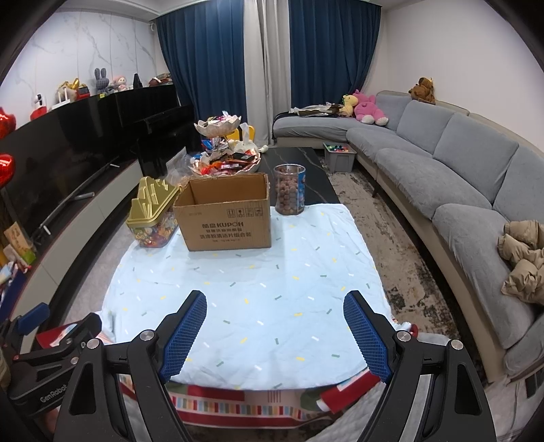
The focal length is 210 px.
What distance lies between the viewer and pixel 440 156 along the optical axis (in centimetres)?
117.5

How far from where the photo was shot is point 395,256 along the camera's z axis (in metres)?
1.026

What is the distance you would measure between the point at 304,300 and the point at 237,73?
109.11 inches

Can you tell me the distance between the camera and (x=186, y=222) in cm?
48.7

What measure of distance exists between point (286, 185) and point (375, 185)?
1.167m

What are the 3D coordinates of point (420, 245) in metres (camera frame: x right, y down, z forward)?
(0.896, 0.072, 1.070)

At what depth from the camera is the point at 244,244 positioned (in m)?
0.544

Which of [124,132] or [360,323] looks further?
[124,132]

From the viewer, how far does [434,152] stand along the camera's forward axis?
4.121ft

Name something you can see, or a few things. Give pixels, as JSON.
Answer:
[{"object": "long grey sofa", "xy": [452, 160]}]

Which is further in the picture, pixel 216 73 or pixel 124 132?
pixel 216 73

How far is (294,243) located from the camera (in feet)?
1.850

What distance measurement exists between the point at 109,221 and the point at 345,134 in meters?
2.266

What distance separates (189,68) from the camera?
6.404 feet

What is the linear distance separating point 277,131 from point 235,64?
1228 mm

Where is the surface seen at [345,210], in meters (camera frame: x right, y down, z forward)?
(0.237, -0.079, 0.675)

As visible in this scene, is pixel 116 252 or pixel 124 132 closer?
pixel 116 252

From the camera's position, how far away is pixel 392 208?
137.7cm
